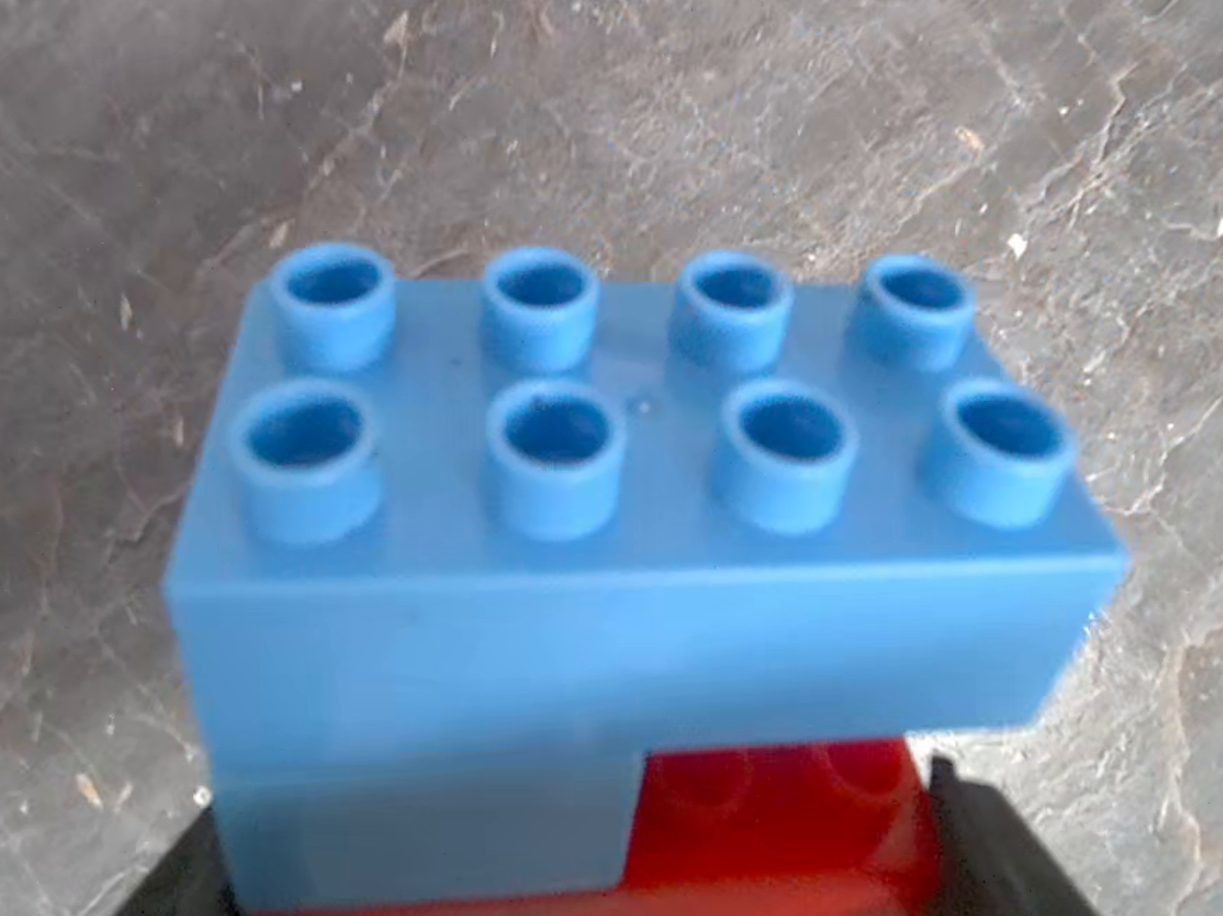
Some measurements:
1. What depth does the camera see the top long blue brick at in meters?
0.062
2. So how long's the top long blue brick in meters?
0.064
